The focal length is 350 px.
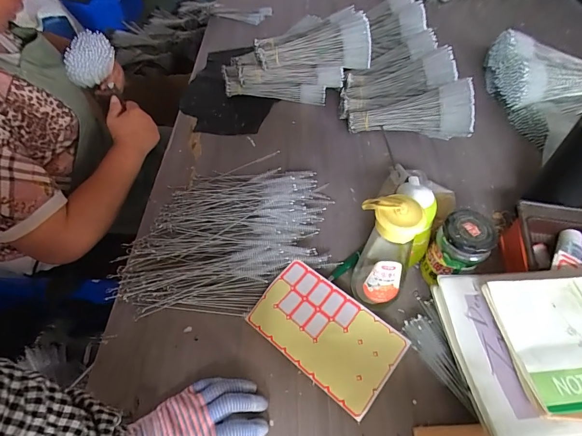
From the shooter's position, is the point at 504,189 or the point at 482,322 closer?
the point at 482,322

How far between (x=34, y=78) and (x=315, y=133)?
0.512m

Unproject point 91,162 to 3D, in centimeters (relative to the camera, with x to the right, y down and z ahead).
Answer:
(-44.8, -12.4, 78.5)

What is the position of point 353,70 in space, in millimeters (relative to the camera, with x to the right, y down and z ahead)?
(133, -315, 747)

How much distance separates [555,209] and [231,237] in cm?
48.4

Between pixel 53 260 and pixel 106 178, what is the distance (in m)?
0.161

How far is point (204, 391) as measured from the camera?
0.423 m

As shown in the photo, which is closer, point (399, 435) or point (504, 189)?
point (399, 435)

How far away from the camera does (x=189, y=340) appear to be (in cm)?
49.4

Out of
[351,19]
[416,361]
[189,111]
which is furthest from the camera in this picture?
[189,111]

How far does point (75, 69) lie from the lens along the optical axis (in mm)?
653

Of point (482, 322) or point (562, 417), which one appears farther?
point (482, 322)

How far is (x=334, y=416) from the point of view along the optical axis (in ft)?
1.404

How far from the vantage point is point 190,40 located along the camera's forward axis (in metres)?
1.296

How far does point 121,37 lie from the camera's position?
1221 millimetres

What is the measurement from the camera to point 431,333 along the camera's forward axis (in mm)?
464

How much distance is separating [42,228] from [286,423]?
0.469 metres

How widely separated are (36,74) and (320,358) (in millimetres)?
644

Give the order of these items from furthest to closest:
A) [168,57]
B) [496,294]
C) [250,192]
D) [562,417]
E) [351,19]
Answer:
1. [168,57]
2. [351,19]
3. [250,192]
4. [496,294]
5. [562,417]

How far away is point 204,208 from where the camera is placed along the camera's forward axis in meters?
0.599

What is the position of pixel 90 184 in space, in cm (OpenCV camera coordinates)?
(-34.8, -5.7, 60.5)

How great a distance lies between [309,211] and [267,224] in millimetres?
71

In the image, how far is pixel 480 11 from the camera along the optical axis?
106.5 centimetres
